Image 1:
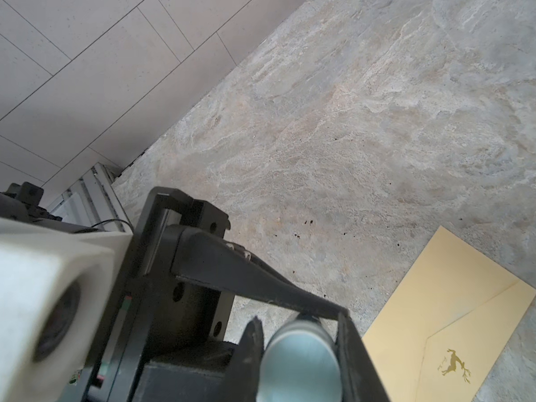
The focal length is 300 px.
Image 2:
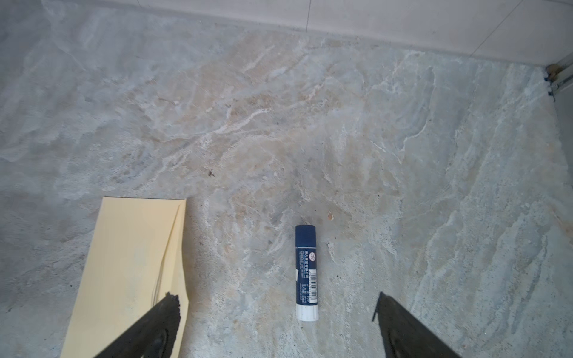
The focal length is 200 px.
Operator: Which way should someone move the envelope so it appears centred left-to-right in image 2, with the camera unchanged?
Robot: right
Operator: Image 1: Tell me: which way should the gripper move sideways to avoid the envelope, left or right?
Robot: left
